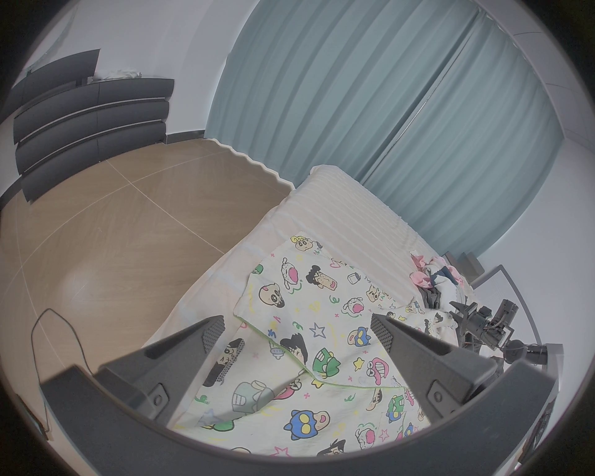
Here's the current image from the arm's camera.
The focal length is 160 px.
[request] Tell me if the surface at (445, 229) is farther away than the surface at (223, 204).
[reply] yes
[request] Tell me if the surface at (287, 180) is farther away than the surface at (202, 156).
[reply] yes
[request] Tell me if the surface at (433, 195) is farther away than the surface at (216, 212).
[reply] yes
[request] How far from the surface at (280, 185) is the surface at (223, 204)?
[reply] Looks like 67.3 cm.
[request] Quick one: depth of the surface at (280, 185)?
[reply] The depth is 146.6 cm.
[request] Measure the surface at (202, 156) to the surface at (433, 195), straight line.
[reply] Close to 207.5 cm.
